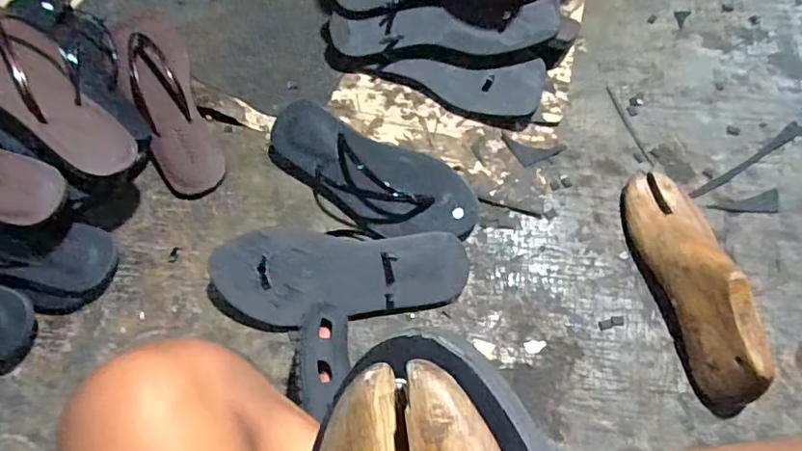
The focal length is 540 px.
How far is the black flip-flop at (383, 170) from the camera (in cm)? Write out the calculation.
Edges: (270, 131), (478, 223)
Real size ≈ 25.6 cm
Size in pixels = sqrt((478 - 270)^2 + (223 - 131)^2) = 227 px
Distance from the camera = focal length * real size / size in pixels = 540 * 25.6 / 227 = 60.9 cm
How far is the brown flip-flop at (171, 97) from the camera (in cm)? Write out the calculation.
Edges: (134, 18), (201, 198)
Real size ≈ 23.5 cm
Size in pixels = sqrt((201 - 134)^2 + (198 - 18)^2) = 192 px
Distance from the camera = focal length * real size / size in pixels = 540 * 23.5 / 192 = 66.1 cm
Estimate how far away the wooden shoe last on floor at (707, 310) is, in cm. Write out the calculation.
Edges: (646, 172), (751, 402)
Real size ≈ 25.0 cm
Size in pixels = sqrt((751 - 646)^2 + (402 - 172)^2) = 253 px
Distance from the camera = focal length * real size / size in pixels = 540 * 25.0 / 253 = 53.4 cm
